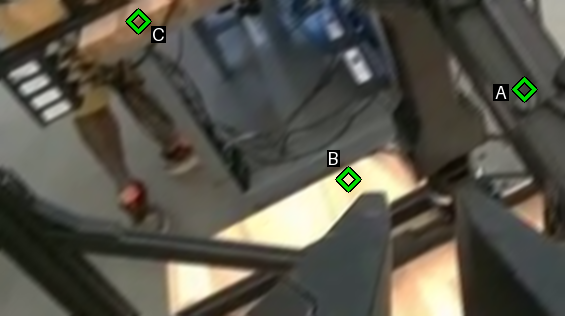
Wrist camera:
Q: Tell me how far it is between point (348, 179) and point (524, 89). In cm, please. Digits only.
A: 53
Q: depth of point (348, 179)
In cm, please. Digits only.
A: 83
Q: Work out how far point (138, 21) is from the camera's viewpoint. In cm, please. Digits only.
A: 157
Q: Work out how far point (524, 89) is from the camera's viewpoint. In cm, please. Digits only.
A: 31
